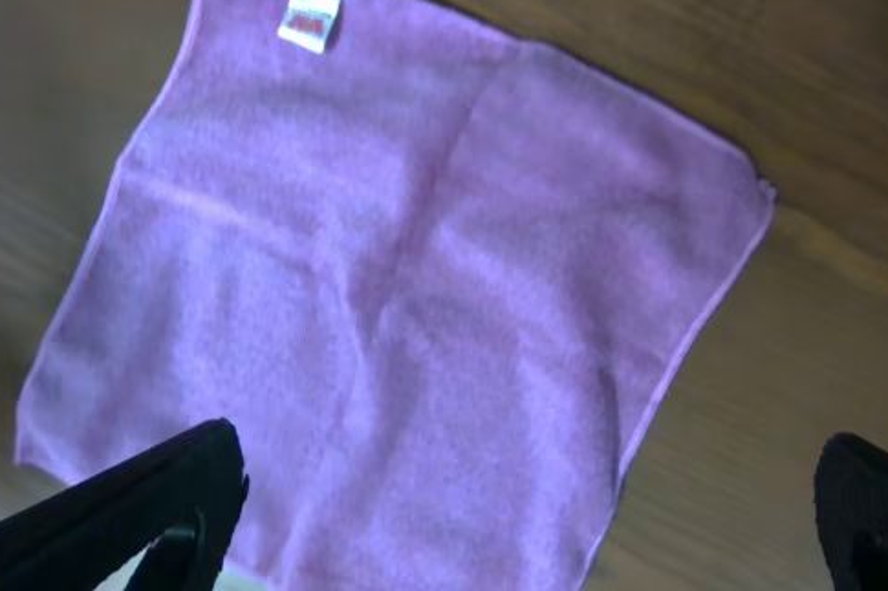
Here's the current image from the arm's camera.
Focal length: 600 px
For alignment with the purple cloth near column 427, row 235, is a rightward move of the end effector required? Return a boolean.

false

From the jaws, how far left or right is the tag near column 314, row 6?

left by 9.9 centimeters

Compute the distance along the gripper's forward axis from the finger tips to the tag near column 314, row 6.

approximately 22.4 centimeters

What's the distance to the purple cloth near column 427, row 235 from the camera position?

approximately 28.0 centimeters

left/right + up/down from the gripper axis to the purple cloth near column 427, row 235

left by 4.7 centimeters / down by 3.5 centimeters

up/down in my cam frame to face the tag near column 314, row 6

up

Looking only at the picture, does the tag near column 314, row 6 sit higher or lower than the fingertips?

higher

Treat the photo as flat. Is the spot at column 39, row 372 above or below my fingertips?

above

